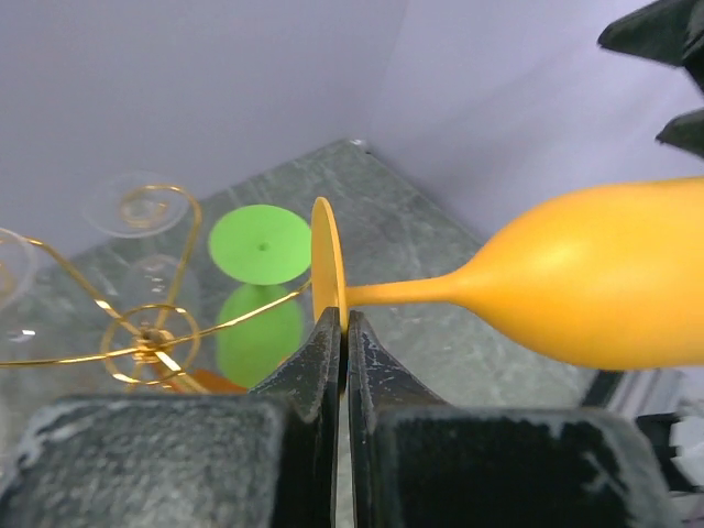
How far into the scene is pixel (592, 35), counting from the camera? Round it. 62 cm.
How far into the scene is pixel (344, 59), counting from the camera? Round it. 80 cm.
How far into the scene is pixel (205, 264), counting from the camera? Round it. 70 cm.
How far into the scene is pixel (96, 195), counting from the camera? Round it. 30 cm.
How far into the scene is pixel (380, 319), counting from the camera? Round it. 71 cm.
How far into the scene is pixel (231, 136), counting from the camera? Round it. 73 cm.
